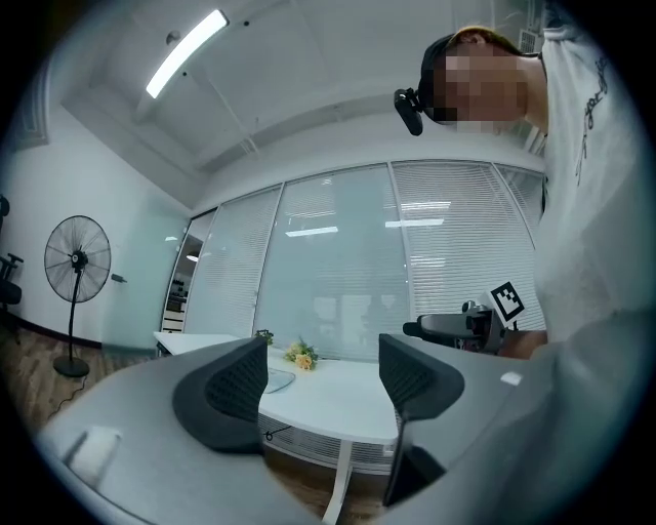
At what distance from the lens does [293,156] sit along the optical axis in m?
1.693

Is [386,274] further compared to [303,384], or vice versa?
[386,274]

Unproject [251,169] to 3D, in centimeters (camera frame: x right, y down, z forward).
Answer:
(-110.4, -132.5, 191.3)

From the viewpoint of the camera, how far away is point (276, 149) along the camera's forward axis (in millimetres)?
1937

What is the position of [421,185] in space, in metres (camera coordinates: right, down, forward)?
(0.758, -0.617, 1.065)

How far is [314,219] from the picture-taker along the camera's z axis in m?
1.243

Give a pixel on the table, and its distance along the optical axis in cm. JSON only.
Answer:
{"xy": [339, 394], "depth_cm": 40.9}

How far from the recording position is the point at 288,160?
1690 mm

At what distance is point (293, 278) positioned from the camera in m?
1.112

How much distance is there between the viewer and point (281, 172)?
5.307 ft

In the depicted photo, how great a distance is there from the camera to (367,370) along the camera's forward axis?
63.9 cm

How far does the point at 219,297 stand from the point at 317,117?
2589 millimetres

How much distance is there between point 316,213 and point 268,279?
666 mm

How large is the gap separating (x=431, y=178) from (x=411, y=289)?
958mm

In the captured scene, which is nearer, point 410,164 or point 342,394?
point 342,394

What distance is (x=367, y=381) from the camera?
508mm

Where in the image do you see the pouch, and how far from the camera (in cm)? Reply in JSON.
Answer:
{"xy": [278, 381], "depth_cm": 42.5}

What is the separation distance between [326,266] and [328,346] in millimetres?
524

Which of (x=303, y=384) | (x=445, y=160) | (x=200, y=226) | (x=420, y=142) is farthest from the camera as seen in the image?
(x=200, y=226)
